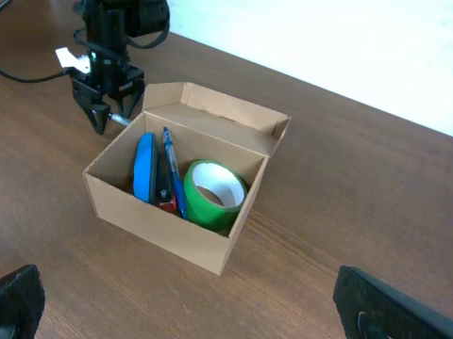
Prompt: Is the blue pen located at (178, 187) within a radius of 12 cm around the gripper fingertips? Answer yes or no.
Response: No.

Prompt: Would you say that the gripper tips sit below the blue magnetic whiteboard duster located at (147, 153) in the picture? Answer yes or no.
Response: Yes.

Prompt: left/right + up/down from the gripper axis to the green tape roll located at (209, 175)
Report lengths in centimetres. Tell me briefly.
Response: It's 2.4 cm to the right and 12.1 cm down.

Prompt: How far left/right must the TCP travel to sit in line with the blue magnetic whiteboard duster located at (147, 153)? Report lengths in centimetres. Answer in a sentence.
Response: To line the gripper up with the blue magnetic whiteboard duster located at (147, 153), it needs to move 6.3 cm to the left.

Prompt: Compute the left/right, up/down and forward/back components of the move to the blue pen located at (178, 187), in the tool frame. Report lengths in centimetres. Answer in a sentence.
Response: Move 1.8 cm to the left, 11.6 cm down and 27.8 cm forward.

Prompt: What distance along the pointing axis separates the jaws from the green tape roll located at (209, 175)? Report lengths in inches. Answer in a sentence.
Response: The axial distance from the jaws to the green tape roll located at (209, 175) is 12.8 in.

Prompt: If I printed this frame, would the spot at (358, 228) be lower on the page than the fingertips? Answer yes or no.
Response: No.

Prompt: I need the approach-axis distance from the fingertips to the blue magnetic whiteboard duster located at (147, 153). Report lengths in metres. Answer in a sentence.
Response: Along the gripper's pointing direction, the blue magnetic whiteboard duster located at (147, 153) lies ahead of the fingertips by 0.322 m.

